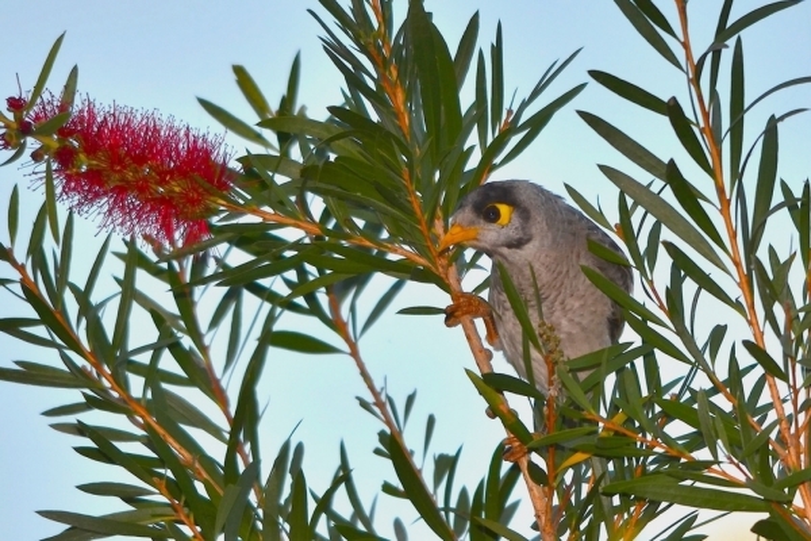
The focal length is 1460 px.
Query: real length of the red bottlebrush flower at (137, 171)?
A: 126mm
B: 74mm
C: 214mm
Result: B
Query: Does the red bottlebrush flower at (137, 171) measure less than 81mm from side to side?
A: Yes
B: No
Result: A
